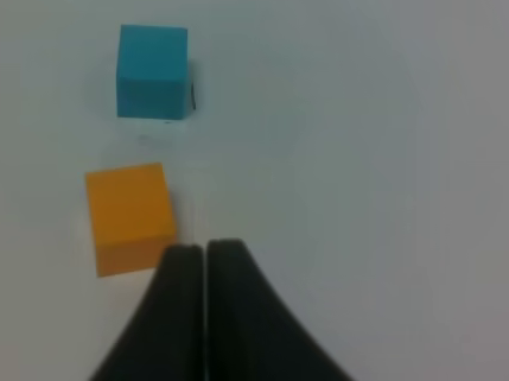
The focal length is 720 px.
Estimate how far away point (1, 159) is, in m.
0.421
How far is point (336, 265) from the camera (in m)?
0.394
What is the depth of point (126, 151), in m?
0.429
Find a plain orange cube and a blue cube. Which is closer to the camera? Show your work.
Plain orange cube: at (128, 197), depth ≈ 36.7 cm
Blue cube: at (152, 63), depth ≈ 41.7 cm
Comparison: 36.7 < 41.7
Answer: plain orange cube
